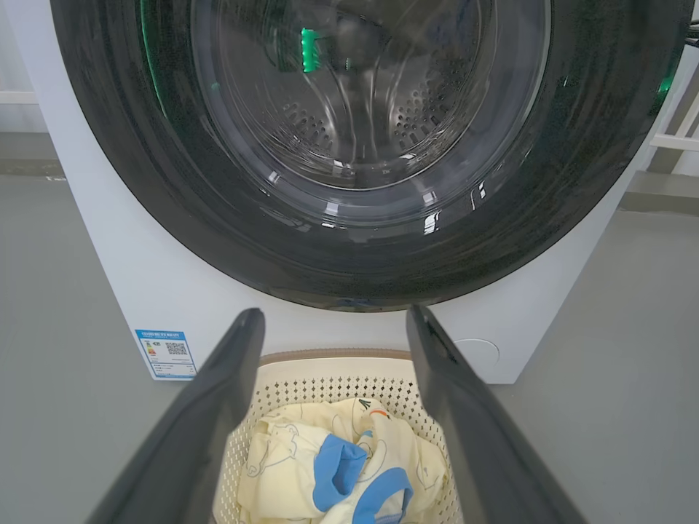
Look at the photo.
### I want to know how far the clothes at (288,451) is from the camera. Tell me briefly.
Looks like 38.6 centimeters.

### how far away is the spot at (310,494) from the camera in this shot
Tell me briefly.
Roughly 35.4 centimeters.

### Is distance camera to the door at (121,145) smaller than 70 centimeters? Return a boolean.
true

